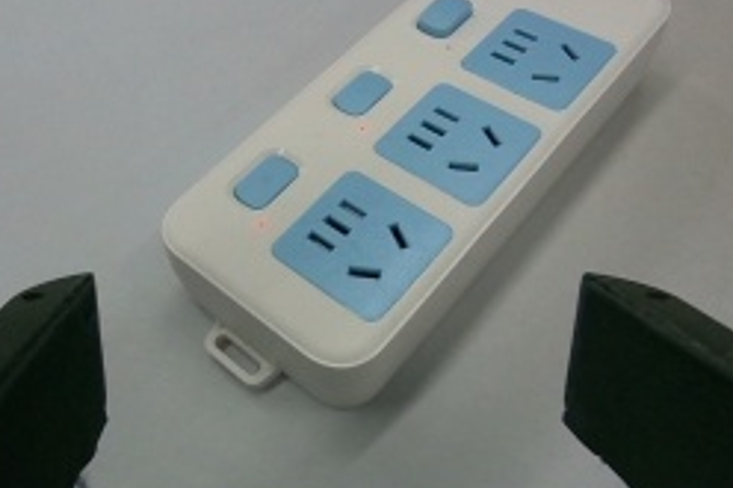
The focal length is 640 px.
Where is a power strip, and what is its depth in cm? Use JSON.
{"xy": [344, 223], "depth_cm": 16.7}
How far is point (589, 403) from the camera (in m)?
0.093
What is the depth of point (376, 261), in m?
0.160
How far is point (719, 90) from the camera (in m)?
0.214
